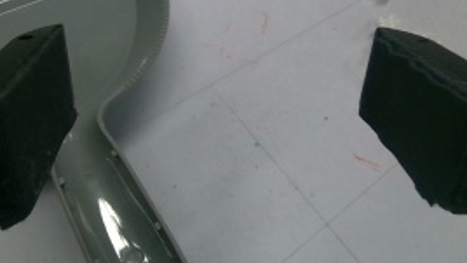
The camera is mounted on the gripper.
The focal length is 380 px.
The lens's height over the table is 7.1 inches.
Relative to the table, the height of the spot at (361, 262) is 0.0 inches.
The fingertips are 3.7 inches off the table.
